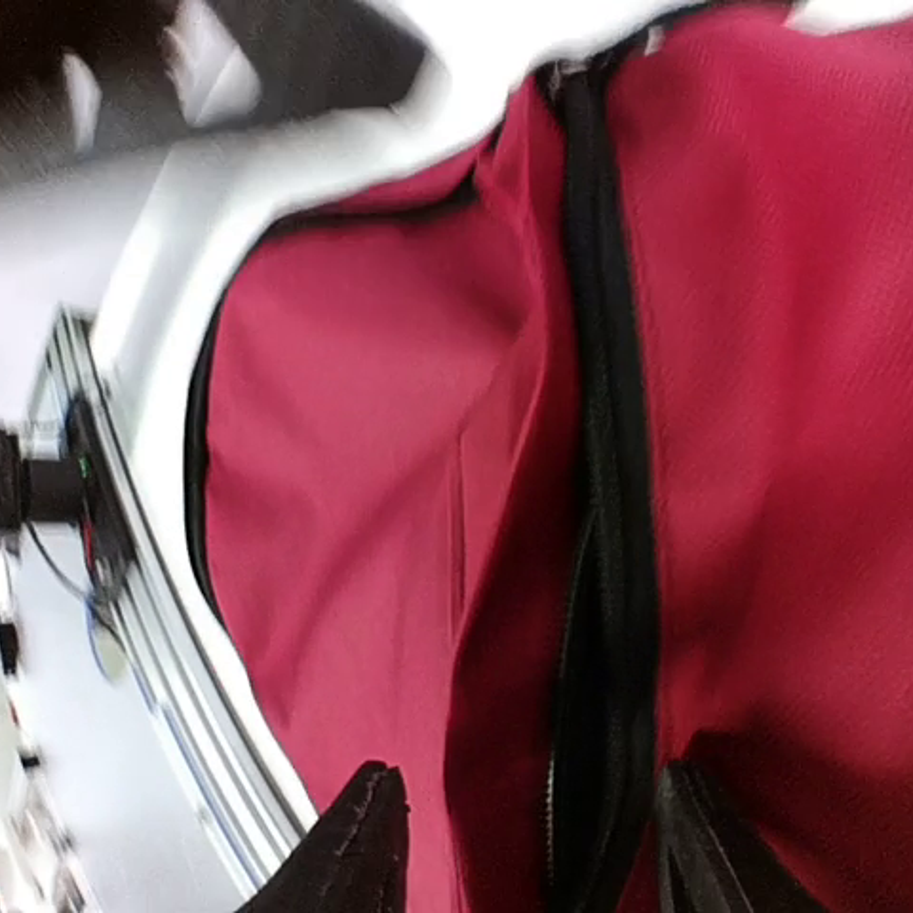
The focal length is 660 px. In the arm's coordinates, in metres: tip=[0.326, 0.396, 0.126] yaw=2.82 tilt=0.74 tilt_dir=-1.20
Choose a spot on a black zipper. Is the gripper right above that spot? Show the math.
Black zipper: pixel (320, 219)
Going straight down, the gripper lands at: (738, 643)
Error right in the image ~ -0.124 m
Error up in the image ~ 0.147 m
Image right, in the arm's axes = (cos(yaw), sin(yaw)) = (cos(2.82), sin(2.82)) = (-0.949, 0.316)
Image up, in the arm's axes = (-sin(yaw), cos(yaw)) = (-0.316, -0.949)
Move = error right * image right + error up * image up = -0.124 * (-0.949, 0.316) + 0.147 * (-0.316, -0.949) = (0.071, -0.179) m
Target = tip + move = (0.326, 0.396) + (0.071, -0.179) = (0.397, 0.217) m
Distance to move = sqrt(0.071**2 + (-0.179)**2) = 0.193 m
Lined up (within 0.02 m)? 0.193 >= 0.02, so no
